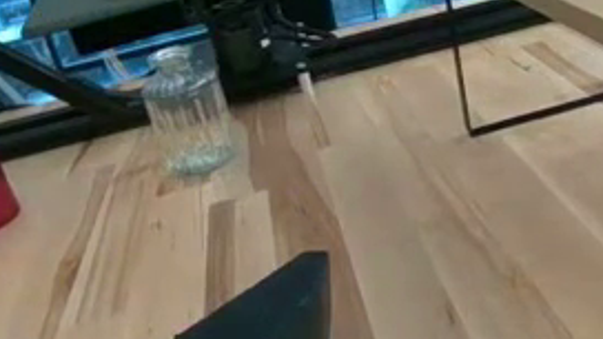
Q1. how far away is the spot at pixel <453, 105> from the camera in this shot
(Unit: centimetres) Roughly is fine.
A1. 61 cm

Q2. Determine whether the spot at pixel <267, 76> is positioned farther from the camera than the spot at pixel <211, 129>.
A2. Yes

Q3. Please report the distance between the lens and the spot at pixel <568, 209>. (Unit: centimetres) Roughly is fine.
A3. 42 cm

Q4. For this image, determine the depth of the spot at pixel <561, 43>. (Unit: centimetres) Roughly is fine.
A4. 68 cm

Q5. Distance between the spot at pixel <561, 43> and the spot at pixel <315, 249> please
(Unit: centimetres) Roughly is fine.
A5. 37 cm

